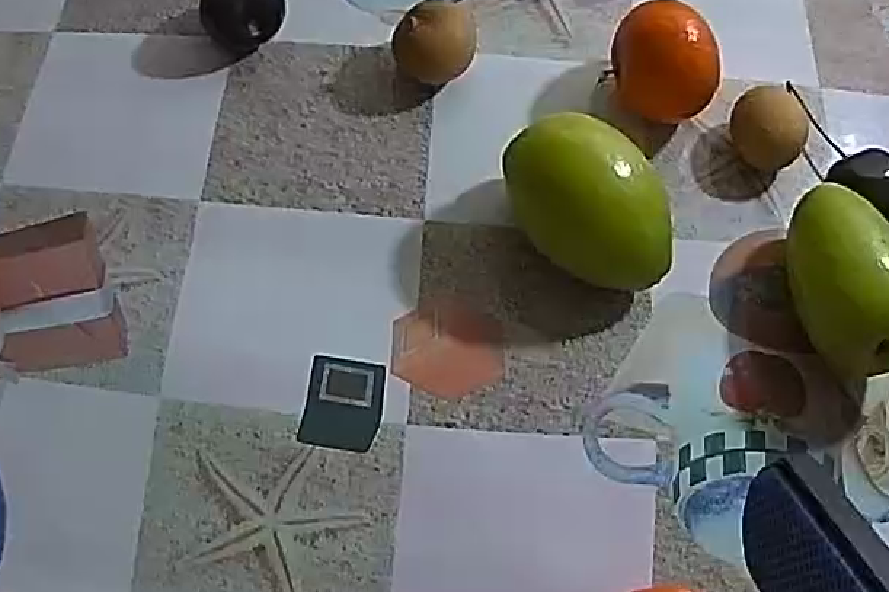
What would the round green fruit seen at (x=588, y=197) measure tip to tip? 55 mm
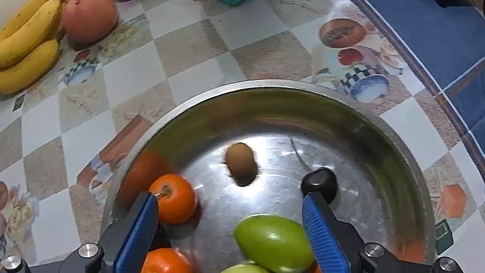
What would the small brown round fruit seen at (x=240, y=161) measure tip to tip? 33 mm
